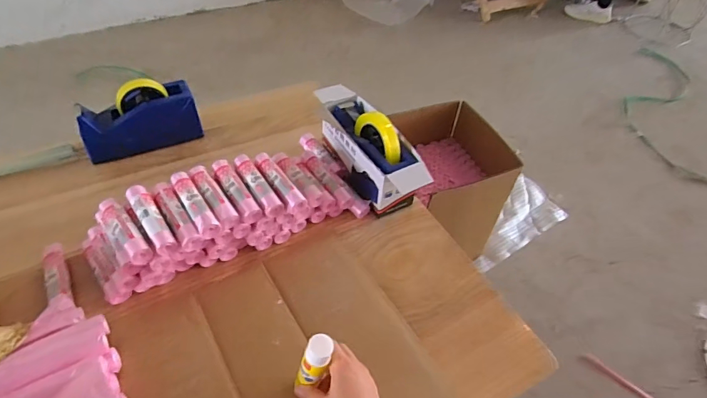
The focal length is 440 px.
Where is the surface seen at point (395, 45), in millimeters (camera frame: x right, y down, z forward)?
(215, -778, 2229)

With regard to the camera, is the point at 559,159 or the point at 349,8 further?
the point at 349,8

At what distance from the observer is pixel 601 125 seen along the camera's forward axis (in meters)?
1.696

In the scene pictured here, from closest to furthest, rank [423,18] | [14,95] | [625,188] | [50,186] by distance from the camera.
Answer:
[50,186] < [625,188] < [14,95] < [423,18]

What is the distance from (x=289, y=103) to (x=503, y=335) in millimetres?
670

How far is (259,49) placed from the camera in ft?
6.739

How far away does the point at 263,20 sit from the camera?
2.245m

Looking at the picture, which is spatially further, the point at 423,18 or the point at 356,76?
the point at 423,18

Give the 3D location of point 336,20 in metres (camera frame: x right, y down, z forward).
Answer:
(-0.091, -0.950, 2.330)

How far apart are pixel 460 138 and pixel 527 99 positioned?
2.491 ft

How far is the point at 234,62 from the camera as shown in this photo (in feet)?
6.442

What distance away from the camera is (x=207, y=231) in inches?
23.85

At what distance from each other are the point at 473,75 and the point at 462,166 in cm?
97.9

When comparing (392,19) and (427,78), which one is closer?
(427,78)

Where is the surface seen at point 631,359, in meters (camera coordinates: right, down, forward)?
(0.765, 0.442, 1.206)

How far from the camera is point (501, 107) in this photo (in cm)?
180.7

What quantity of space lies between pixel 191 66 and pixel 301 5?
2.576ft

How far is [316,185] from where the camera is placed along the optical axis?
0.717 meters

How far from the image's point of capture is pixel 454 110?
1.254 metres

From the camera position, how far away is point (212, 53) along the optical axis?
199.8 cm

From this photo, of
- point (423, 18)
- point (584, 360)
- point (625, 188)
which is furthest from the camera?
point (423, 18)

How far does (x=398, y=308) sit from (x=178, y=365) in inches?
11.99

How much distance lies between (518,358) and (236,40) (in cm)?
193.9
